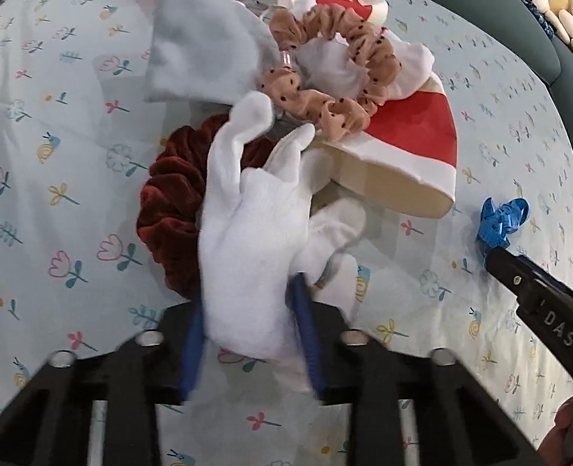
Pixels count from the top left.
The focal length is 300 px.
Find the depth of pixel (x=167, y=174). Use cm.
Maybe 12.1 centimeters.

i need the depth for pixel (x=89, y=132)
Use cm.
Pixel (x=89, y=132) sits about 14.1 centimeters away.

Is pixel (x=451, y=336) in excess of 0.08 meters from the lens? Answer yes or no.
yes

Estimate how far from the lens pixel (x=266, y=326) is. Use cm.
It's about 10.1 centimeters away.

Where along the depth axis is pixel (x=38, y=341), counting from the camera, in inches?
4.3 inches, roughly.

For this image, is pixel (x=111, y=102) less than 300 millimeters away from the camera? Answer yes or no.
yes

